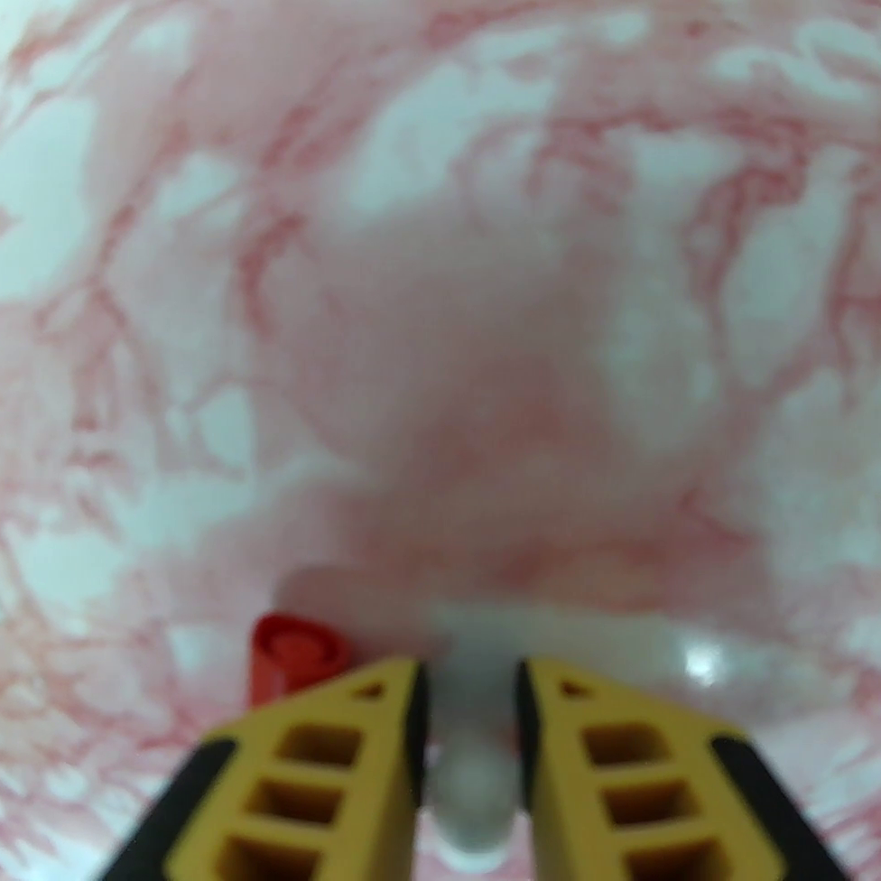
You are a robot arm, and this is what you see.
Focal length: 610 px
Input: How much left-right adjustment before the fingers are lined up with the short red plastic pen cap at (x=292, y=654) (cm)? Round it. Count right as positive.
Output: -3
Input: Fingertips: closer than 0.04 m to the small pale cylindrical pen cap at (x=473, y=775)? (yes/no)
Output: Yes.
